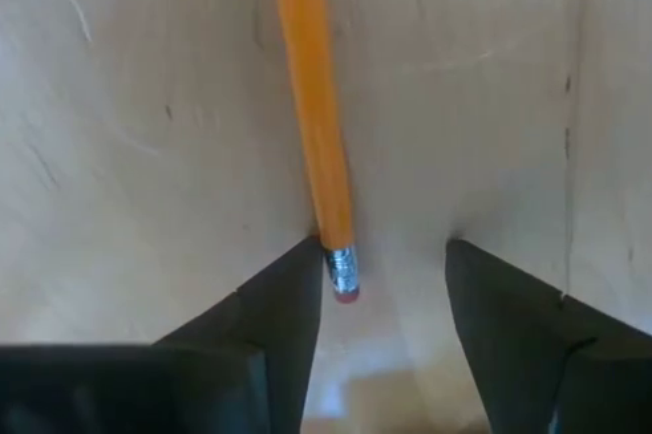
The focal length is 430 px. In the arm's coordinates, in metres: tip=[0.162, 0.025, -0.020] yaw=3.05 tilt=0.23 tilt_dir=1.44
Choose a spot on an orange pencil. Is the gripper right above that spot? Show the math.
Orange pencil: pixel (312, 104)
Going straight down, the gripper lands at: (392, 268)
Offset right in the image ≈ -0.016 m
Offset up in the image ≈ 0.048 m
Image right, in the arm's axes = (cos(yaw), sin(yaw)) = (cos(3.05), sin(3.05)) = (-0.996, 0.091)
Image up, in the arm's axes = (-sin(yaw), cos(yaw)) = (-0.091, -0.996)
Move = offset right × image right + offset up × image up = -0.016 × (-0.996, 0.091) + 0.048 × (-0.091, -0.996) = (0.012, -0.049) m
Goal = tip + move = (0.162, 0.025) + (0.012, -0.049) = (0.174, -0.024) m
Distance to move = √(0.012² + (-0.049)²) = 0.050 m
Lined up (within 0.02 m)? 0.050 ≥ 0.02, so no
